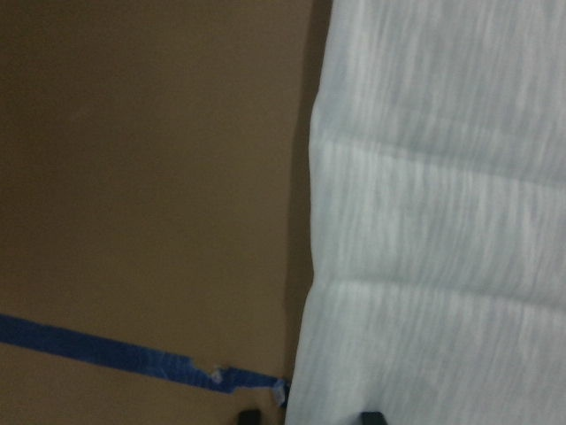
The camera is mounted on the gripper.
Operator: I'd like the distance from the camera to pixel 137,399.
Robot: About 14.1 centimeters.
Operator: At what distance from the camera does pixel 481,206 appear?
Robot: About 13.8 centimeters.
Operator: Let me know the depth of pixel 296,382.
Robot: About 14.2 centimeters.
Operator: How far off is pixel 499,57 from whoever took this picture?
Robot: About 13.4 centimeters.
